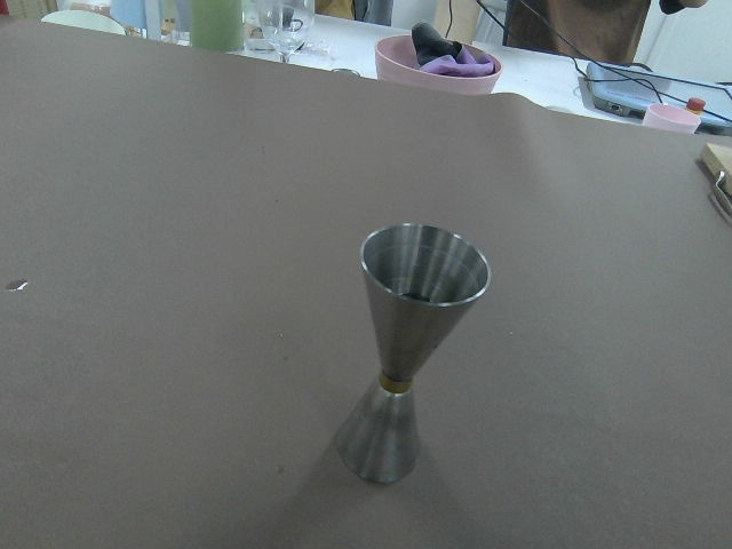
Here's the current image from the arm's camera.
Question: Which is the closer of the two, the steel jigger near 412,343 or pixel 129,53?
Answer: the steel jigger near 412,343

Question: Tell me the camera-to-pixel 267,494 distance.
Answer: 23.9 cm

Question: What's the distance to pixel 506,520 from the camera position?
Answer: 24.3 cm

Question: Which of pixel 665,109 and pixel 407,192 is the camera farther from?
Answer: pixel 665,109

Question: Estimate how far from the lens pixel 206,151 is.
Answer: 47.5 cm

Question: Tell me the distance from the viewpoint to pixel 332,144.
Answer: 51.7 cm

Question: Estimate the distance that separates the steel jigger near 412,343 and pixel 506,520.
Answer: 11.0 cm

